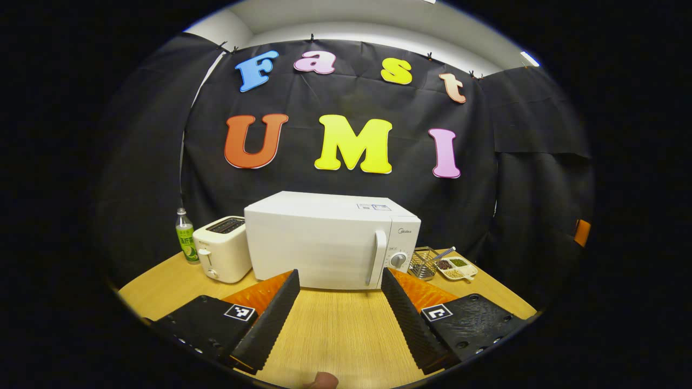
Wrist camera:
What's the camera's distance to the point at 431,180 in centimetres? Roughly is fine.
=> 71
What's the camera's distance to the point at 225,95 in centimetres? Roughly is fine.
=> 56
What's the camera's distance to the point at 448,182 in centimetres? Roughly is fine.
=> 70
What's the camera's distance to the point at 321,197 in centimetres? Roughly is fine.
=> 55
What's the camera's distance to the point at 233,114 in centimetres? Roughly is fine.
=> 60
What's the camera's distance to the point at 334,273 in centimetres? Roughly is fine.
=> 37
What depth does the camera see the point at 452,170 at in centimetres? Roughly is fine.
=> 70
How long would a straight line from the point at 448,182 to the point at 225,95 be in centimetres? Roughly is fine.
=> 120
